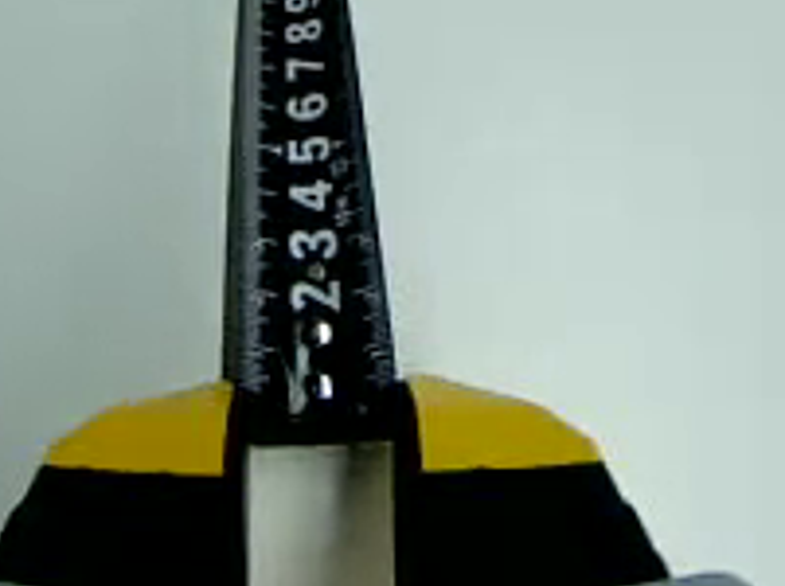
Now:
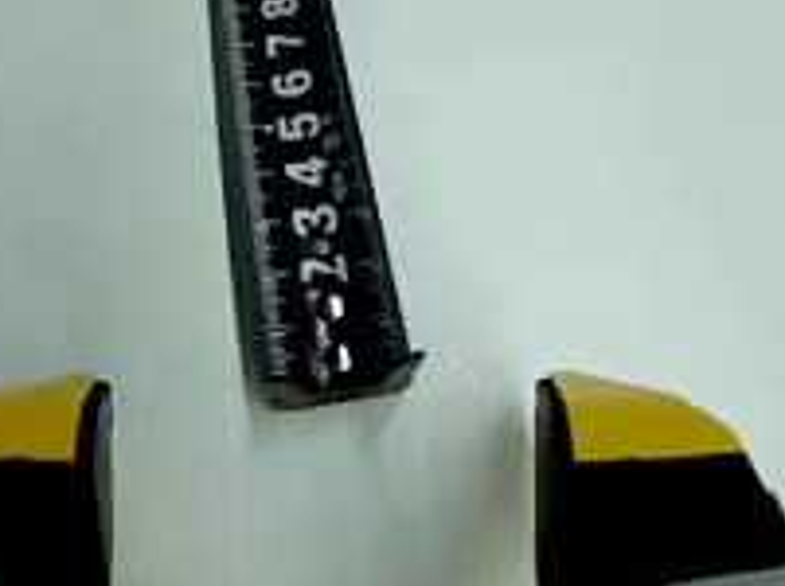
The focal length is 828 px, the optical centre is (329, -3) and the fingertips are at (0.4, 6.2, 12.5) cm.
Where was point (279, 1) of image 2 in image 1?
[303, 27]
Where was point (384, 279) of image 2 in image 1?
[379, 309]
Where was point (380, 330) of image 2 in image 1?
[368, 361]
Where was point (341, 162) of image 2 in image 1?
[347, 187]
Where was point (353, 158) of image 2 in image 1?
[359, 183]
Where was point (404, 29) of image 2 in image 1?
[428, 62]
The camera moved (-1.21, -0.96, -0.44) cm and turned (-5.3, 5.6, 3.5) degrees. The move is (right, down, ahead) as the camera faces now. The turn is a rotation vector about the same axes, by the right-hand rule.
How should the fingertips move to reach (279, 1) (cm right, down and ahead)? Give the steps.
Same point in image 1: (303, 27)
Lens distortion: small
Corrected for the turn = (303, 27) rotated by (5.3, -5.6, -3.5) degrees = (221, -46)
Parallax in x = 221 − 279 = -58 px
Pixels from centre = 221 − 329 = -108 px
Depth = (focal length × move right − pixels from centre × move ahead) ÷ parallax = (828 × (-1.21) − (-108) × (-0.44)) ÷ (-58) = (-1001.88 − 47.52) ÷ (-58) = -1049.4 ÷ (-58) = 18.1 cm
Right of the camera = (x − centre x) × depth ÷ focal length = (279 − 329) × 18.1 ÷ 828 = -1.1 cm
Down from the camera = (y − centre y) × depth ÷ focal length = (1 − (-3)) × 18.1 ÷ 828 = 0.1 cm
Offset = (right, down, depth) − fingertips = (-1.1, 0.1, 18.1) − (0.4, 6.2, 12.5) = (-1.5, -6.1, 5.6) cm
Between the fingers? no
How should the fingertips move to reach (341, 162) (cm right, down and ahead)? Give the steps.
Same point in image 1: (347, 187)
Lens distortion: small
Corrected for the turn = (347, 187) rotated by (5.3, -5.6, -3.5) degrees = (275, 109)
Parallax in x = 275 − 341 = -66 px
Pixels from centre = 275 − 329 = -54 px
Depth = (focal length × move right − pixels from centre × move ahead) ÷ parallax = (828 × (-1.21) − (-54) × (-0.44)) ÷ (-66) = (-1001.88 − 23.76) ÷ (-66) = -1025.64 ÷ (-66) = 15.5 cm
Right of the camera = (x − centre x) × depth ÷ focal length = (341 − 329) × 15.5 ÷ 828 = 0.2 cm
Down from the camera = (y − centre y) × depth ÷ focal length = (162 − (-3)) × 15.5 ÷ 828 = 3.1 cm
Offset = (right, down, depth) − fingertips = (0.2, 3.1, 15.5) − (0.4, 6.2, 12.5) = (-0.2, -3.1, 3.0) cm
Between the fingers? no
